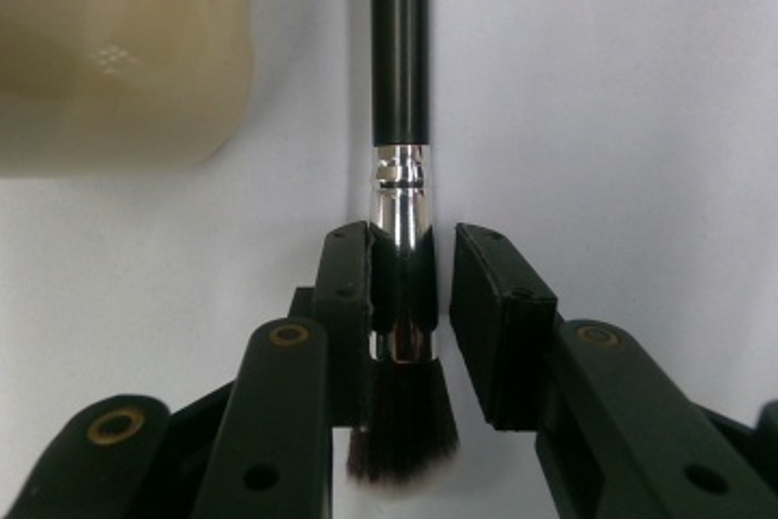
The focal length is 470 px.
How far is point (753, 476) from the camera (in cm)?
4.6
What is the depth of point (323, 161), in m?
0.109
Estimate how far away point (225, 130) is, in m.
0.100
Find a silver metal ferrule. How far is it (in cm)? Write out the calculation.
Pixel: (405, 297)
Edge pixels: (402, 145), (405, 361)
Apparent span = sqrt((405 - 402)**2 + (361 - 145)**2) = 216 px
Real span ~ 4.2 cm
Depth = focal length * real span / apparent span = 470 * 4.2 / 216 = 9.1 cm
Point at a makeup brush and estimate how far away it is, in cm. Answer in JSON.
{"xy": [405, 440], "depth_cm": 9.1}
